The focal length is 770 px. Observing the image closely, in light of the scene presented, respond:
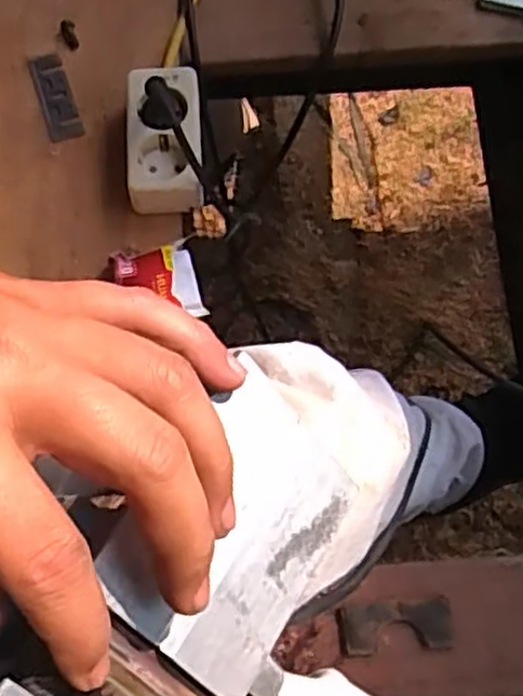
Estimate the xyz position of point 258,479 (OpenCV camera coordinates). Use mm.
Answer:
(-1, 43, 252)

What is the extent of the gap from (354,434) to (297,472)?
3.44 inches

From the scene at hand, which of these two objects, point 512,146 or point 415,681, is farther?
point 512,146

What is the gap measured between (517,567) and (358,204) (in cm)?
127.4

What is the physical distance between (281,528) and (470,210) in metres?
1.607

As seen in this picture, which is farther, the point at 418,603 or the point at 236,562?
the point at 418,603

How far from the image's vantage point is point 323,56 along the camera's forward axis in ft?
2.205

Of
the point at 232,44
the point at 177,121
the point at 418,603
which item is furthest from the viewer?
the point at 232,44

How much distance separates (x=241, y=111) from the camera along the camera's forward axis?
1.637m

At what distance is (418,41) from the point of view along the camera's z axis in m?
0.679

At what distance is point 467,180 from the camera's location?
5.867 ft

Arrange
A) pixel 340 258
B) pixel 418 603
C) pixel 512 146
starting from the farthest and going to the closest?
pixel 340 258, pixel 512 146, pixel 418 603

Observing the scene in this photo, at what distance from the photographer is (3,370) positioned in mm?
182

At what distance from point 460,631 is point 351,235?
1.258 m

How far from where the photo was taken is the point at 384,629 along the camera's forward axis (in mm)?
524

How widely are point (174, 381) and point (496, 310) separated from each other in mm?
1535

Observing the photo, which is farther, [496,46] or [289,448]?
[496,46]

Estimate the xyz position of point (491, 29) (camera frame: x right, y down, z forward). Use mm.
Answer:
(201, -280, 687)

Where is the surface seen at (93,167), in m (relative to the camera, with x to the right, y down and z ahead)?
(-0.136, -0.146, 0.618)

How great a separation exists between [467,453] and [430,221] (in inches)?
45.35

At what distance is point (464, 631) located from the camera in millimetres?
520

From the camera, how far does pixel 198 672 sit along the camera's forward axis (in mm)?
234

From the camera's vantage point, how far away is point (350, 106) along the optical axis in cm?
182.3
